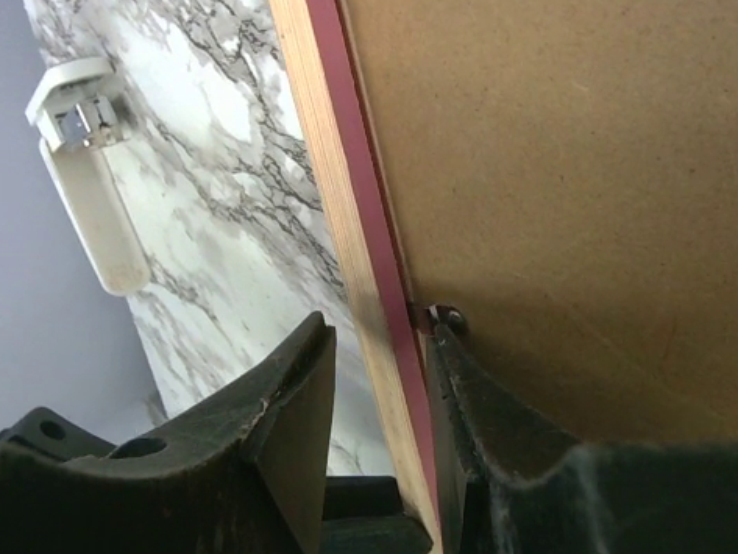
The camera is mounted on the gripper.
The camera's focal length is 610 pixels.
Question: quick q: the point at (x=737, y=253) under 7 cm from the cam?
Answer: No.

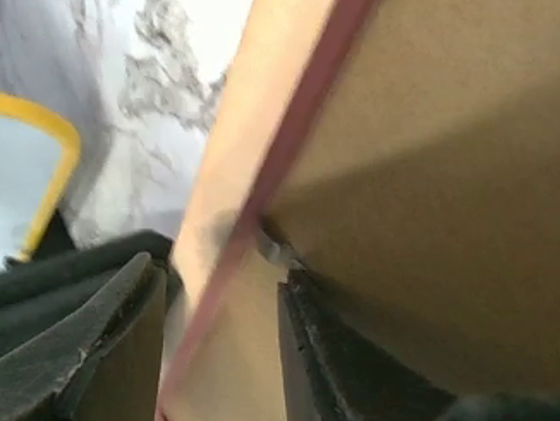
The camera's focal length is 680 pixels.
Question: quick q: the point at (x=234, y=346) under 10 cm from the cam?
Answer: No.

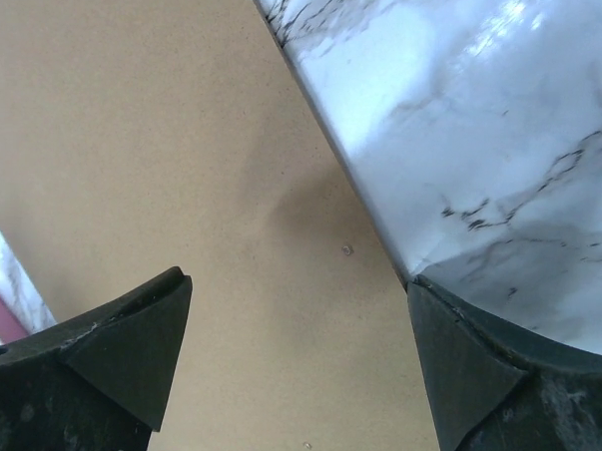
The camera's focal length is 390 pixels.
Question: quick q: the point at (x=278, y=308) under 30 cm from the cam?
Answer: Yes.

